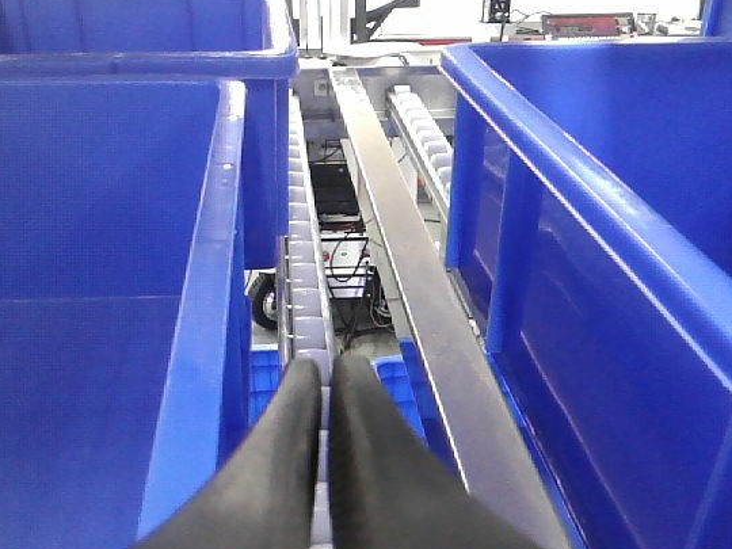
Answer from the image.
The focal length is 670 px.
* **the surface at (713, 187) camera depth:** 20.8 inches
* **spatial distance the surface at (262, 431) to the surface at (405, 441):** 0.8 inches
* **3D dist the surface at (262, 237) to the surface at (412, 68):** 20.5 inches
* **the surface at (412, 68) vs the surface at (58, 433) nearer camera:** the surface at (58, 433)
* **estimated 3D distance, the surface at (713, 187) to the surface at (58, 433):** 19.2 inches
